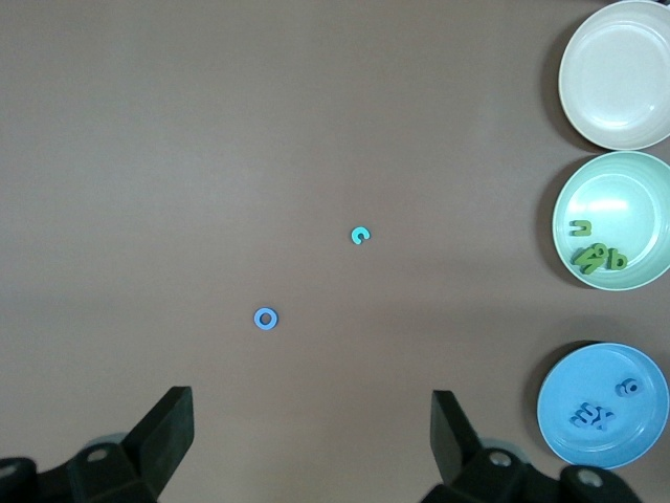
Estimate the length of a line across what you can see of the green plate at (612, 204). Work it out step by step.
Physical size: about 19.5 cm
Edge pixels: (611, 152), (611, 289)
Apparent size = 289 - 152 = 137 px
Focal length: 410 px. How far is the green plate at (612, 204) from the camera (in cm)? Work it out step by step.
Depth = focal length * physical size / apparent size = 410 * 19.5 / 137 = 58.4 cm
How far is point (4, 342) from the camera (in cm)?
59.6
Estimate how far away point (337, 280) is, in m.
0.60
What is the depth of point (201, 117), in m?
0.57
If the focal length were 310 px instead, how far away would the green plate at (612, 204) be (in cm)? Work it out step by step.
Depth = focal length * physical size / apparent size = 310 * 19.5 / 137 = 44.1 cm
